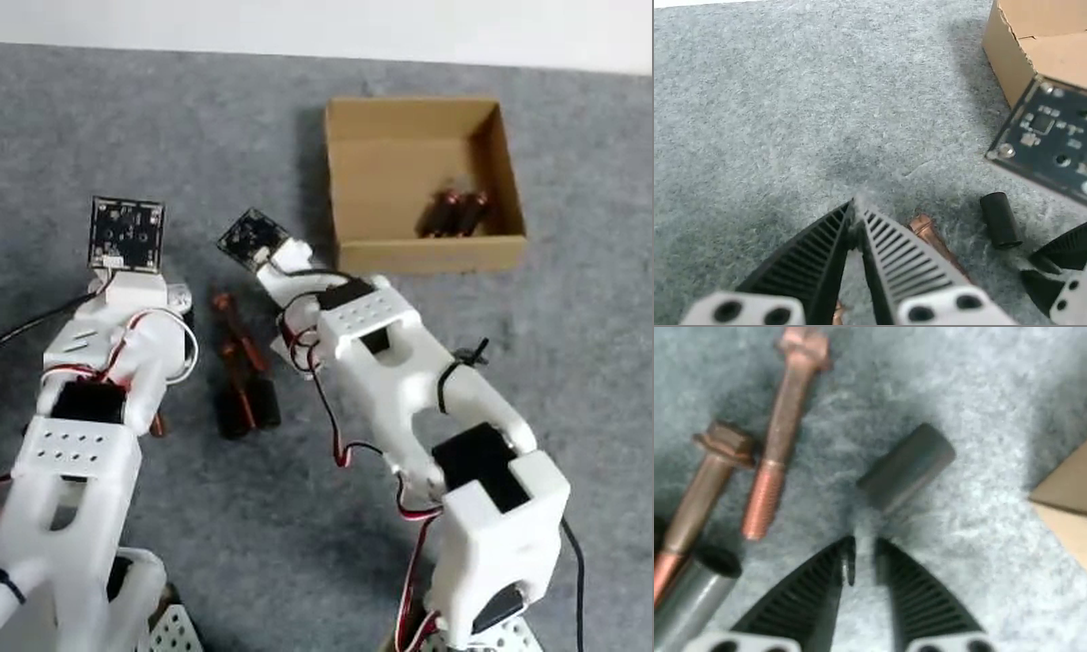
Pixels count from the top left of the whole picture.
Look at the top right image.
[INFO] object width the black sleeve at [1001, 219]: 18 mm.
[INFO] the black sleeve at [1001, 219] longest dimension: 36 mm.
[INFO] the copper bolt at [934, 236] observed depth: 196 mm.
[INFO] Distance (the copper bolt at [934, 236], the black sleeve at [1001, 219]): 45 mm.
